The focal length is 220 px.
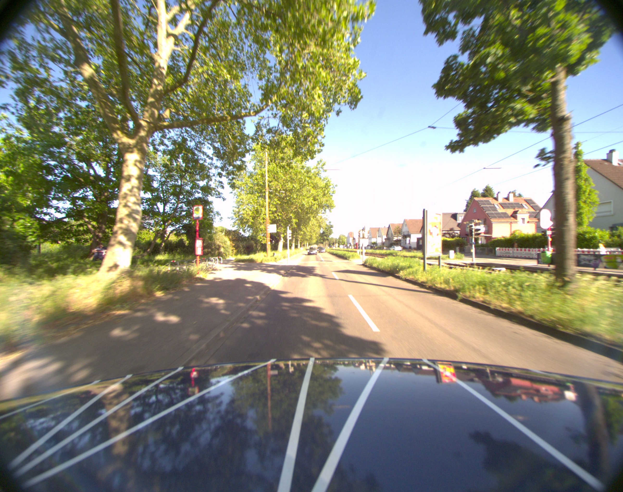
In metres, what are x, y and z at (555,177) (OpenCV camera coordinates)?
(5.23, -1.52, 4.72)

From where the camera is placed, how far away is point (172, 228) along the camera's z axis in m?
20.1

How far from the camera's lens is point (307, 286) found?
905cm

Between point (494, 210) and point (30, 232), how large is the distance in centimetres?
5331

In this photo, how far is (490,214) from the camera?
38.3 metres

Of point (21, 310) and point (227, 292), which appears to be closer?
point (21, 310)

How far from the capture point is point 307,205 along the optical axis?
2600 centimetres

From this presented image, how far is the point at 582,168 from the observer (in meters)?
20.3

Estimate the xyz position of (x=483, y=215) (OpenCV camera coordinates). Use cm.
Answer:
(3077, -599, 3934)

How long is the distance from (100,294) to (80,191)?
1598 cm

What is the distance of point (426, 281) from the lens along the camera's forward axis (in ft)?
27.2

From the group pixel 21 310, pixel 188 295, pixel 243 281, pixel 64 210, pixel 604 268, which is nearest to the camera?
pixel 21 310

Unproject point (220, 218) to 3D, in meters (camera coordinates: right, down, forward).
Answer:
(-9.38, -3.00, 22.33)

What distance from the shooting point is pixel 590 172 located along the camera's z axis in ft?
79.1

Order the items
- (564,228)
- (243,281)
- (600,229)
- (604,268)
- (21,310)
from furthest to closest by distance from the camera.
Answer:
(600,229) → (604,268) → (243,281) → (564,228) → (21,310)

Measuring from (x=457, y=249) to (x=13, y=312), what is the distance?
44842mm

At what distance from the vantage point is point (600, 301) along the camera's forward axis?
13.8 feet

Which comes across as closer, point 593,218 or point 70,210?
point 70,210

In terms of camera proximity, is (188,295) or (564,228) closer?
(564,228)

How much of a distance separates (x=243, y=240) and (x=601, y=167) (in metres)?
44.2

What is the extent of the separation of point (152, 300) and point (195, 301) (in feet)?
3.69

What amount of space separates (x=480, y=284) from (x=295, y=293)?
5916 millimetres

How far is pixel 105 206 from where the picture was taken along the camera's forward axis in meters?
14.1
